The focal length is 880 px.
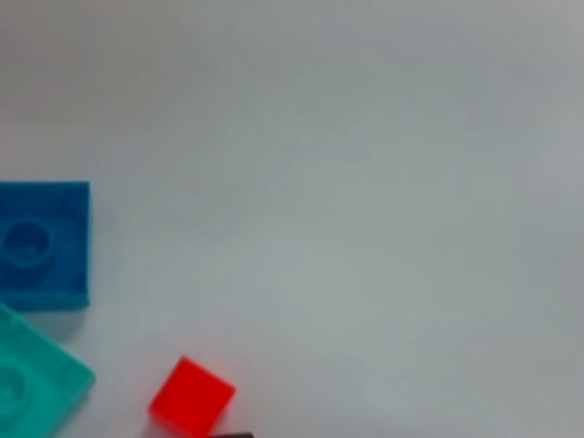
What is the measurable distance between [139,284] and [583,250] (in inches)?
4.84

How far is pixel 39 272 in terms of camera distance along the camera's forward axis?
0.220 meters

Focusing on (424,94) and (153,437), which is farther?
(424,94)

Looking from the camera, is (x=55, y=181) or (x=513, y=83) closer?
(x=55, y=181)

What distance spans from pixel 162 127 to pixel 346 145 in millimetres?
52

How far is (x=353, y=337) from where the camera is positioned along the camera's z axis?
231mm

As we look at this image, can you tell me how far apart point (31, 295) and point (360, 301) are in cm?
8.5

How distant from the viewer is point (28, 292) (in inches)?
8.50

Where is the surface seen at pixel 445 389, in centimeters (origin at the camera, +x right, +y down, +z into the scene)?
(4.0, 4.4, 22.8)

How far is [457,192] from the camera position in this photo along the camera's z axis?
0.252m

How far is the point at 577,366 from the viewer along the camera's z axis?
9.24 inches

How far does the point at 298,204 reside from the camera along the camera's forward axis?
9.64 inches

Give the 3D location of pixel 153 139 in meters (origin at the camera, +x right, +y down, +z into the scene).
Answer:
(-0.039, -0.022, 0.248)

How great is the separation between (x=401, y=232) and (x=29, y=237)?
10.0 centimetres

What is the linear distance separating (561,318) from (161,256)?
10.9 centimetres

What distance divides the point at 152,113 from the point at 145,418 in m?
0.087

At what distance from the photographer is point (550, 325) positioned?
239 mm

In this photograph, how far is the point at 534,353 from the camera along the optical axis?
0.235 meters

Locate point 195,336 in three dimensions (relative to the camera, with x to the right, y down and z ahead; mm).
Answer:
(-25, 30, 226)

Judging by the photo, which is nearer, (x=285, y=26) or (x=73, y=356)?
(x=73, y=356)

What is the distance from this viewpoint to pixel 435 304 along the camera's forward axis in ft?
0.778
